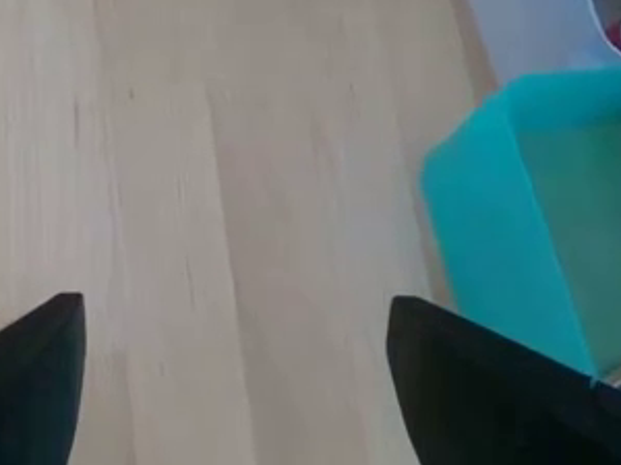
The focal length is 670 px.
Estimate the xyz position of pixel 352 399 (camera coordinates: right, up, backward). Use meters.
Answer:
(0.016, -0.069, -0.289)

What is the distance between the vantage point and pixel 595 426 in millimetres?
71

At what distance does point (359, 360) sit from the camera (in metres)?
0.294

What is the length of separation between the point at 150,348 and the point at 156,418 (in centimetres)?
2.6

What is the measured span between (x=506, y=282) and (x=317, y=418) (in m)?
0.093

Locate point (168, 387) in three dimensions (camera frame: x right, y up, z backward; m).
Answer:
(-0.055, -0.060, -0.255)

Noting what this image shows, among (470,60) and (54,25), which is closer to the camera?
(54,25)

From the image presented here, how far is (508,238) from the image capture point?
0.283m

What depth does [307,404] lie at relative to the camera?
28.0 centimetres

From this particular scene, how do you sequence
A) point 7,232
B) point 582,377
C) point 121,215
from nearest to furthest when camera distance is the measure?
point 582,377 → point 7,232 → point 121,215

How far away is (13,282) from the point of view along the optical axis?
0.236 meters

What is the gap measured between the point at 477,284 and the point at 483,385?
22.7 cm

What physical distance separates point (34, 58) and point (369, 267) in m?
0.169

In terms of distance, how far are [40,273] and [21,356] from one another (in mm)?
179

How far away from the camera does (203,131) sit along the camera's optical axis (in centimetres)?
28.6

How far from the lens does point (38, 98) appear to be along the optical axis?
0.838 ft

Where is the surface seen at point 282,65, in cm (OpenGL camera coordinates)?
(-1.4, 7.7, -31.1)

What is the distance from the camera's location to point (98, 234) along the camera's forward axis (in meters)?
0.255

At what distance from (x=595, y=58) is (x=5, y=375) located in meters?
0.297

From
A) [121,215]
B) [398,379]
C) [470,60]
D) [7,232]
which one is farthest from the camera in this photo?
[470,60]

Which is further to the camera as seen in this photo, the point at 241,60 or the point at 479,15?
the point at 479,15

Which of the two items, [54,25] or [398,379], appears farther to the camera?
[54,25]

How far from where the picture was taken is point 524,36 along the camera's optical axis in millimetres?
342
